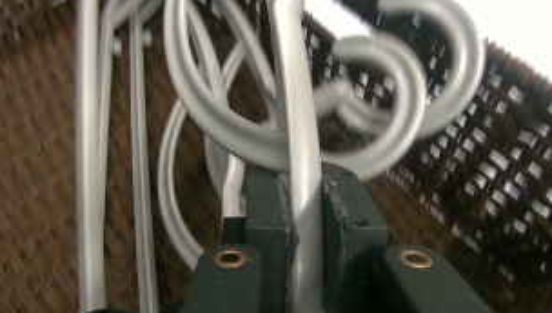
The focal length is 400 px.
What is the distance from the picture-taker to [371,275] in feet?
0.246

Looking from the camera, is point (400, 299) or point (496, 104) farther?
point (496, 104)

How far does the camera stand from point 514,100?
169 millimetres

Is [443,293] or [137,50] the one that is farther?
[137,50]

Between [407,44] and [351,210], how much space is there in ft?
0.435

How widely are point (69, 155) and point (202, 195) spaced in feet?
0.300

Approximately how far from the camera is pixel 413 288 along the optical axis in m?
0.064

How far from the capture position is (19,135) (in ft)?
0.840

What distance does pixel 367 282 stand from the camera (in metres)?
0.077

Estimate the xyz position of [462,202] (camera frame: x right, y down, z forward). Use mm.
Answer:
(106, 27, 227)

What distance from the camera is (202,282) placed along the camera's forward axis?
0.065m

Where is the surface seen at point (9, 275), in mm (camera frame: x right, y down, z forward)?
(-152, 68, 216)

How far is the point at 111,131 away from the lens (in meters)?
0.262

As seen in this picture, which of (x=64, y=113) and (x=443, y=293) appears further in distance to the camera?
(x=64, y=113)

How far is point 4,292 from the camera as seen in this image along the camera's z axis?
211mm

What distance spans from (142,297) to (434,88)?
189 millimetres

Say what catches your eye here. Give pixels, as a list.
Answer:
- hooks [413, 71]
- hanger [296, 90]

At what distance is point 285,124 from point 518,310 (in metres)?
0.195
